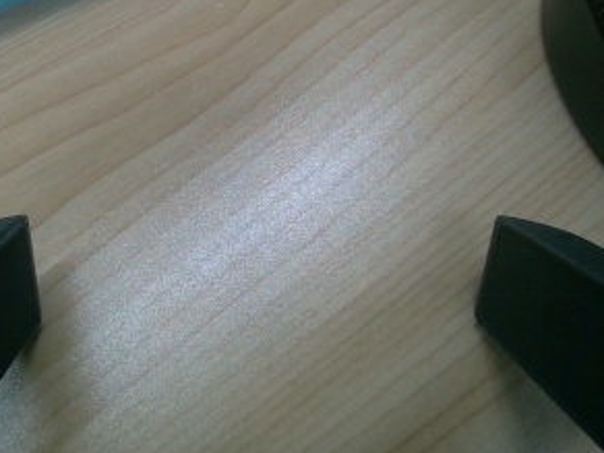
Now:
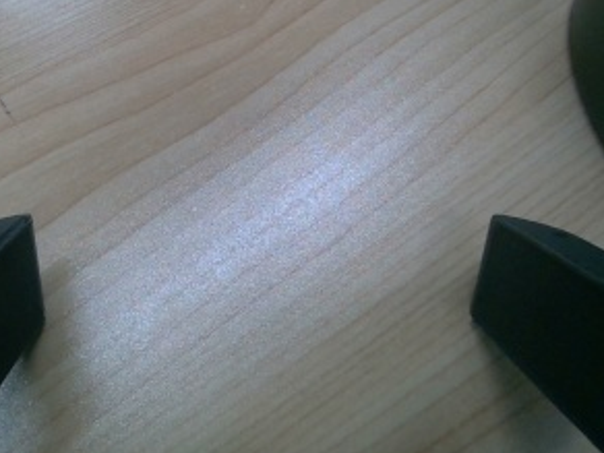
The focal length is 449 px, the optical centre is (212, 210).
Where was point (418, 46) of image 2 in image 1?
[395, 37]
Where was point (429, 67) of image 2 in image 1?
[406, 57]
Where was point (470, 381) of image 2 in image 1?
[457, 364]
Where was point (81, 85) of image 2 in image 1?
[62, 90]
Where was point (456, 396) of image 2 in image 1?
[444, 379]
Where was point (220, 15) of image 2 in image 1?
[198, 14]
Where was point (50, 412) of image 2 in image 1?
[43, 415]
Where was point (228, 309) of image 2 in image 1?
[216, 304]
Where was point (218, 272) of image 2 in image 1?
[204, 268]
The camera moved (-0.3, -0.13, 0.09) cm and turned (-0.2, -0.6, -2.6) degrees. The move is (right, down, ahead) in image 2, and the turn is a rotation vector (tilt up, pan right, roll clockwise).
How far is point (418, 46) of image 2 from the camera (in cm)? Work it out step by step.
In image 1: (395, 37)
Lens distortion: small
Corrected for the turn = (395, 37) rotated by (0.2, 0.6, 2.6) degrees = (409, 43)
Parallax in x = 409 − 418 = -9 px, too small to triangulate
Depth by eye ≈ 14.4 cm
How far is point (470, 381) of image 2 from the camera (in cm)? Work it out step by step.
In image 1: (457, 364)
Lens distortion: small
Corrected for the turn = (457, 364) rotated by (0.2, 0.6, 2.6) degrees = (456, 374)
Parallax in x = 456 − 470 = -14 px
Pixels from centre = 456 − 212 = 244 px
Depth = (focal length × move right − pixels from centre × move ahead) / parallax = (449 × (-0.3) − 244 × 0.09) / (-14) = (-134.7 − 21.96) / (-14) = -156.66 / (-14) = 11.2 cm
